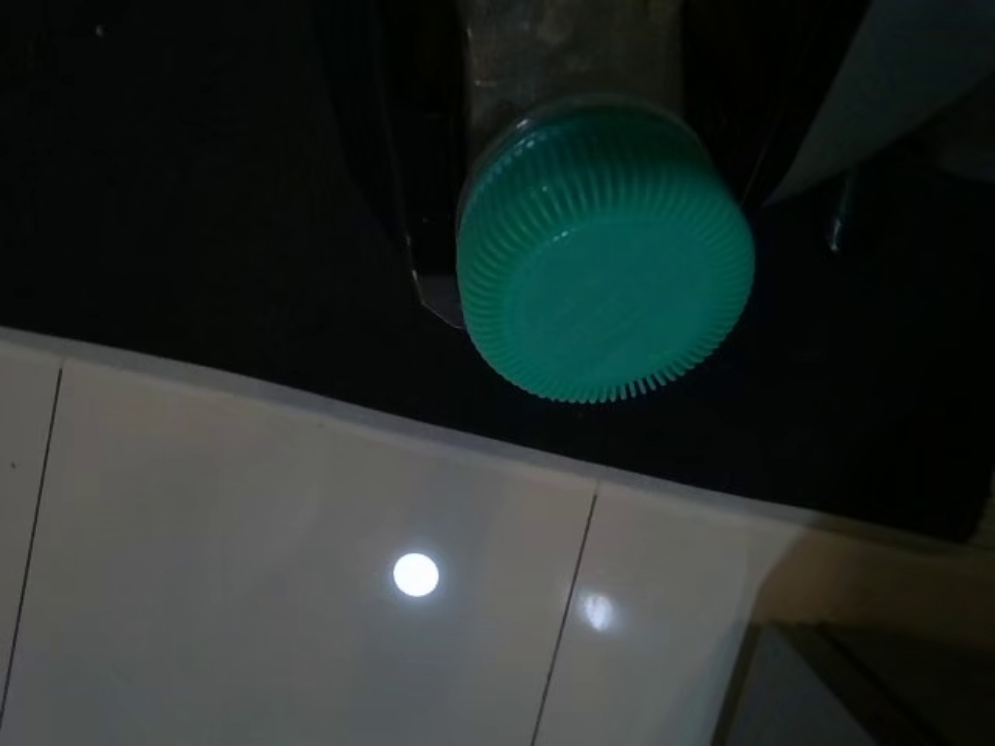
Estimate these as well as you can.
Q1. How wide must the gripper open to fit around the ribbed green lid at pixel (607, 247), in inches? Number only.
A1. 1.2

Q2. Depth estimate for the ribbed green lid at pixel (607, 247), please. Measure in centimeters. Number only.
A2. 6.4

